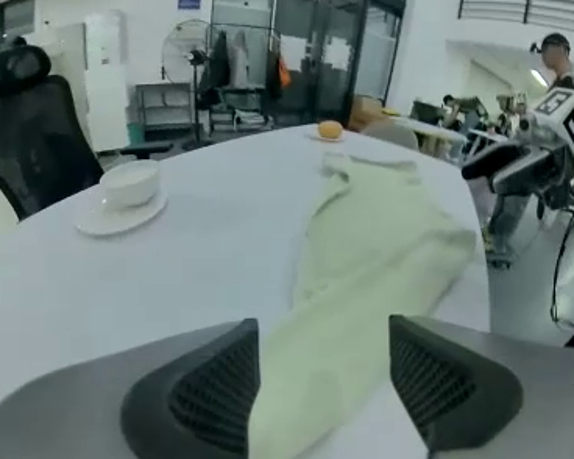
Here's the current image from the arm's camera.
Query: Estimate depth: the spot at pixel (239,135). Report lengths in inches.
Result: 125.9 in
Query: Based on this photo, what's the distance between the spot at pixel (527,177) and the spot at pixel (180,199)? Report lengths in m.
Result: 0.528 m
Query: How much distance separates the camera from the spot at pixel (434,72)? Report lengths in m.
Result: 3.472 m
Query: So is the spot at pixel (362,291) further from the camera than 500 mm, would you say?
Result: no
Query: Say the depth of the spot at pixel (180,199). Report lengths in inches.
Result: 15.5 in
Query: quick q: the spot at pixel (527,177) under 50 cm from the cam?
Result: yes
